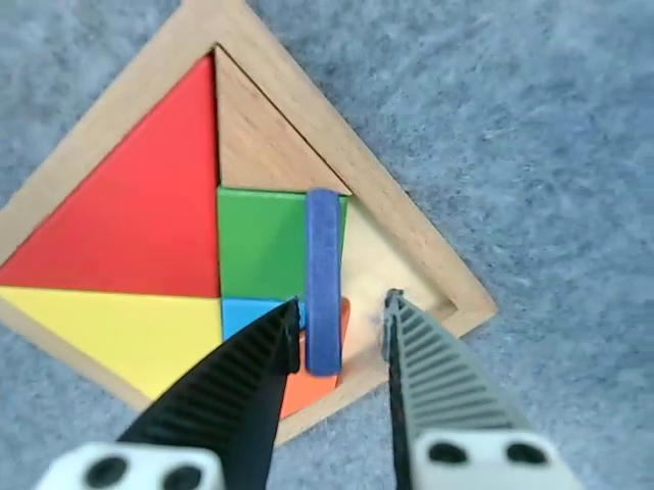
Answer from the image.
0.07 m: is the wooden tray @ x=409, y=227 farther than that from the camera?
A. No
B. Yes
B. Yes
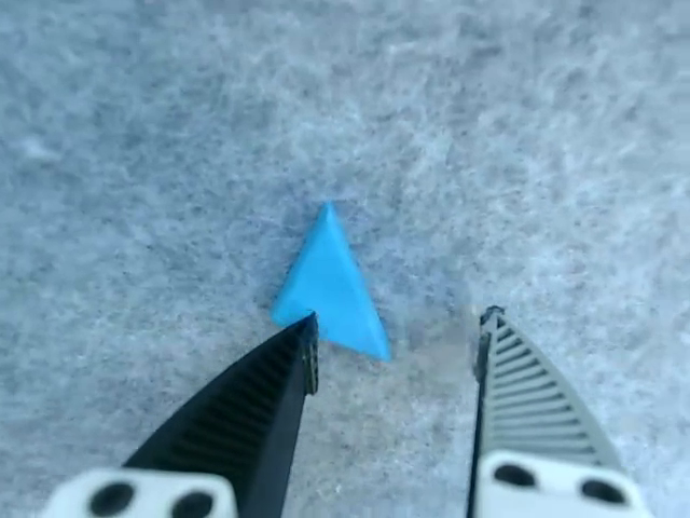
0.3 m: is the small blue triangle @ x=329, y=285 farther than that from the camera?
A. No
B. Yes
A. No
